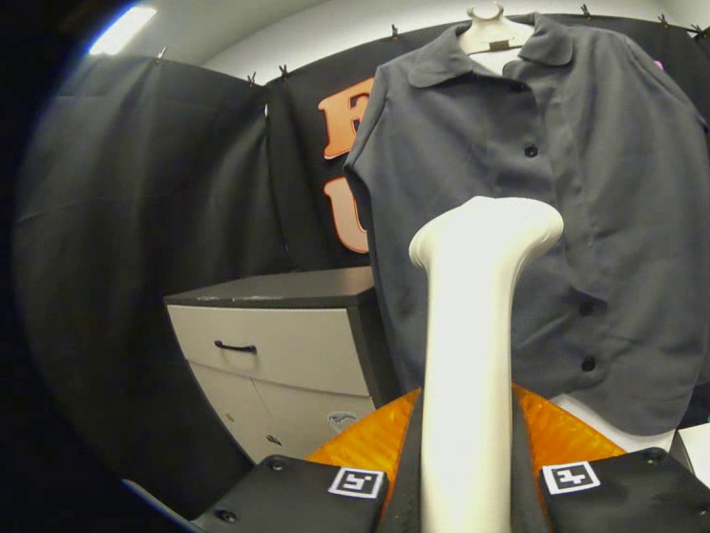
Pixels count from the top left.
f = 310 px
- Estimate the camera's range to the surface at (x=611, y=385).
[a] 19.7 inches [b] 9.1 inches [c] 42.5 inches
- [b]
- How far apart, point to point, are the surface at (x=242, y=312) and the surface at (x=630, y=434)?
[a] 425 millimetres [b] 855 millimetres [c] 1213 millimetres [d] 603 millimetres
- [d]
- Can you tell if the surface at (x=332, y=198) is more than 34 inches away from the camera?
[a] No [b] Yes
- [b]
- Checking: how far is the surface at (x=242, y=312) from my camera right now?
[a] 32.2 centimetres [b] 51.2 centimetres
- [b]
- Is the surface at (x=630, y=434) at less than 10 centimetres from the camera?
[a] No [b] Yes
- [a]
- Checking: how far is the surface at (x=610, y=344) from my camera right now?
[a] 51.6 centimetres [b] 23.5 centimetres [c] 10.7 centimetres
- [b]
